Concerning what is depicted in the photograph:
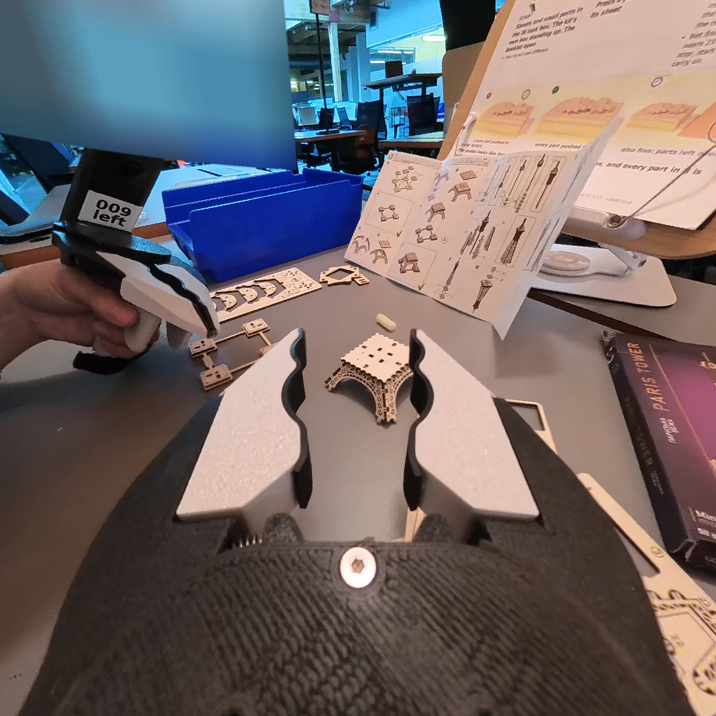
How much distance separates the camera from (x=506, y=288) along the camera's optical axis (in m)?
0.308

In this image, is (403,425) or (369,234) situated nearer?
(403,425)

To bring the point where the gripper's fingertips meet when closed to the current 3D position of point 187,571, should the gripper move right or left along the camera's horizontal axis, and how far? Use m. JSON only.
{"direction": "left", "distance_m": 0.030}

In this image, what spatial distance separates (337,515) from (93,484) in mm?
169

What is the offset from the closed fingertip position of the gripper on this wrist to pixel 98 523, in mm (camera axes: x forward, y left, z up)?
(31, 159, -116)

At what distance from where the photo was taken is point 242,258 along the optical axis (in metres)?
0.450

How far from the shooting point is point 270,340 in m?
0.325

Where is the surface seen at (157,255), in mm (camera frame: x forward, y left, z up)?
(255, 170, 87)

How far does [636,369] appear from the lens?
233mm

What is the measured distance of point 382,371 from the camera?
23.0 cm

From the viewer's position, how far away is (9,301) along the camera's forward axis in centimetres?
23.9

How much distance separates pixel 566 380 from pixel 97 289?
0.372 meters

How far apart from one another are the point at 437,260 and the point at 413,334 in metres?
0.276

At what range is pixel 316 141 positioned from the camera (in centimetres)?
287.6

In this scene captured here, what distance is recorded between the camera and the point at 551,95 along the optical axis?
11.94 inches

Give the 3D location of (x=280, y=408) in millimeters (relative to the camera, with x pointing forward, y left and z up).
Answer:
(87, 22, -15)

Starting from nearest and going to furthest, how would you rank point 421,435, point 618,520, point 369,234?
point 421,435 < point 618,520 < point 369,234

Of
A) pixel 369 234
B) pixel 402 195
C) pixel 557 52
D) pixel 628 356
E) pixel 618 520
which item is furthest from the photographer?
pixel 369 234

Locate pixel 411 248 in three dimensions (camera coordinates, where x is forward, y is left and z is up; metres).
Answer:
(0.396, -0.071, 0.145)

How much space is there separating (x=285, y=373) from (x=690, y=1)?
409 millimetres

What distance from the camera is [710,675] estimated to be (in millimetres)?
119

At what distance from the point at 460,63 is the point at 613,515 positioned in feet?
6.974

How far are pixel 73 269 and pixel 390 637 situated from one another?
0.298 m

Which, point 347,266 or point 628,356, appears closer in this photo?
point 628,356

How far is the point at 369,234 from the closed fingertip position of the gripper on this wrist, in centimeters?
34.5

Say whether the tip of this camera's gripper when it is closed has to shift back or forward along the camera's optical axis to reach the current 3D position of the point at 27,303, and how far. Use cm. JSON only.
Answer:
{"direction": "forward", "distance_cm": 8.6}

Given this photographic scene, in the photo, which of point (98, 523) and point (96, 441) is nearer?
point (98, 523)
